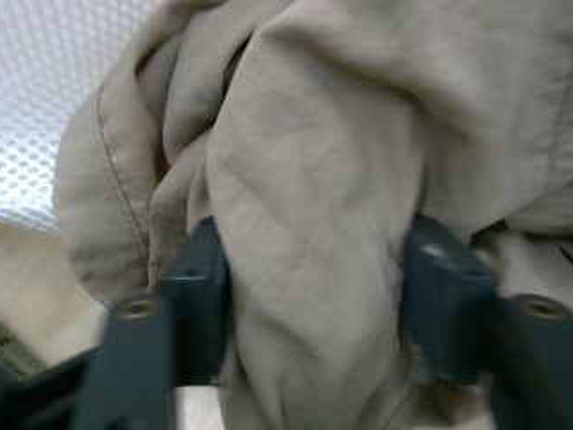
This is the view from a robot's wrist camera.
1. What's the distance to the garment at (333, 135) from the camera position? Tell me briefly.
Depth: 7.5 cm.
2. What's the camera depth reading for the spot at (423, 56)? Tell me briefly.
Estimated at 7.0 cm.
3. I need the actual distance from the garment at (333, 135) to the spot at (468, 221), not the on-screen one. Answer in a sentence.
It comes to 3.6 cm.
4. Please determine how far apart the spot at (278, 178) and the spot at (423, 56) are. Answer in a sentence.
I'd say 3.4 cm.
5. More than 5 cm between the camera and the spot at (278, 178)? Reply YES or NO.
YES
6. Please identify which of the spot at (131, 196) and the spot at (287, 228) is nearest the camera. Tell me briefly.
the spot at (287, 228)
7. How far away does the spot at (351, 92) sit from the point where this was shot? Tell me briefly.
Roughly 7.6 cm from the viewpoint.
8. How far away from the viewer does the spot at (450, 88) sit? Tell me briefly.
Estimated at 7.1 cm.
